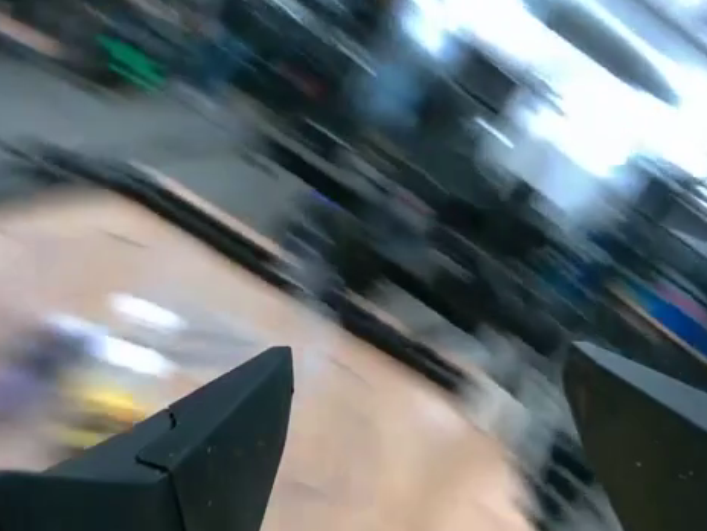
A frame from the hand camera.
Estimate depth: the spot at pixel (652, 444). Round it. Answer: I'd estimate 0.07 m.
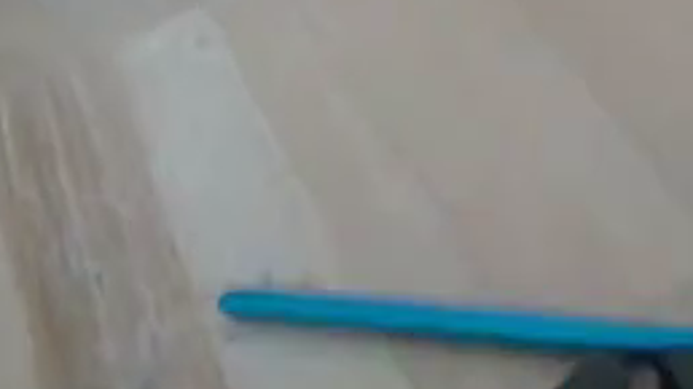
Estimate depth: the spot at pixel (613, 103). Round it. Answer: I'd estimate 0.12 m.
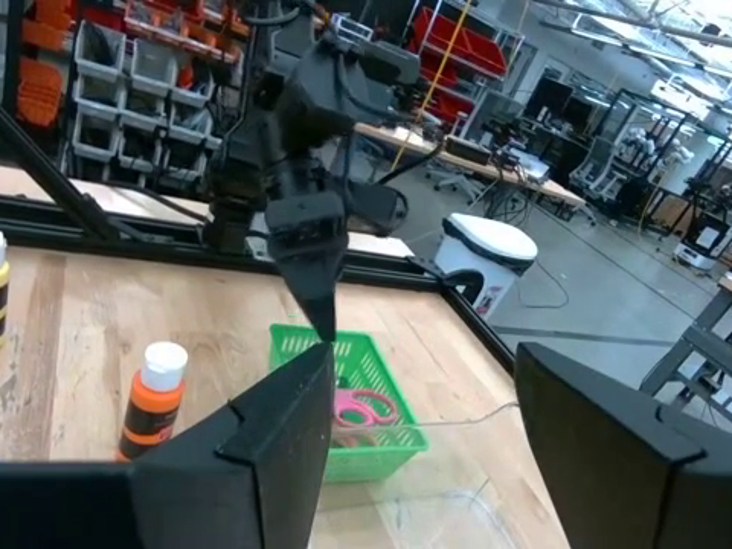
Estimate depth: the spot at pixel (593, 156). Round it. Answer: I'd estimate 5.33 m.
